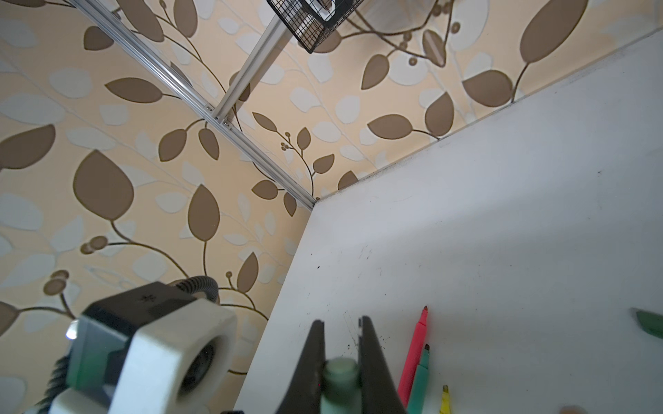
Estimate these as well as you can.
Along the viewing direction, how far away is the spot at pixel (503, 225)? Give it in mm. The camera depth at the spot at pixel (503, 225) is 338 millimeters.
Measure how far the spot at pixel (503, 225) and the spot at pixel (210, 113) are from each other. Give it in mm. Measured in 3D, the distance from the spot at pixel (503, 225) to the spot at pixel (210, 113) is 799 millimeters.
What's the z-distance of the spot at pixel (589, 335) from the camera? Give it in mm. The camera sees the spot at pixel (589, 335) at a depth of 220 millimeters.
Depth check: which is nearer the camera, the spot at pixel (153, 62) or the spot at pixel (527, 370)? Of the spot at pixel (153, 62) and the spot at pixel (527, 370), the camera is closer to the spot at pixel (527, 370).
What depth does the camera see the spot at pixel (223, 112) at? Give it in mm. The camera depth at the spot at pixel (223, 112) is 698 millimeters.
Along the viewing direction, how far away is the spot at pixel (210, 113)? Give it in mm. The spot at pixel (210, 113) sits 719 millimeters from the camera.
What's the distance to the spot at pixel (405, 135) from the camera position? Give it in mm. Measured from the camera, the spot at pixel (405, 135) is 616 millimeters away.
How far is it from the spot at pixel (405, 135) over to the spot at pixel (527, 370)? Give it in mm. Taking depth into account, the spot at pixel (405, 135) and the spot at pixel (527, 370) are 500 millimeters apart.
